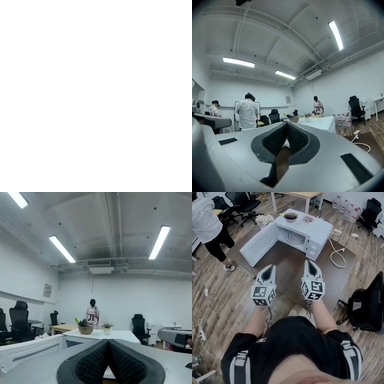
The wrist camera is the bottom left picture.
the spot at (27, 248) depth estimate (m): 2.80
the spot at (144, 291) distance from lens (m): 3.41
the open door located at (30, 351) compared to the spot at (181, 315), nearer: open door located at (30, 351)
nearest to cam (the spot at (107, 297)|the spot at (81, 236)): spot at (81, 236)
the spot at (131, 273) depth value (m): 3.79
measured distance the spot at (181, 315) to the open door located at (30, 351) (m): 4.66
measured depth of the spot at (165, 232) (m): 1.46
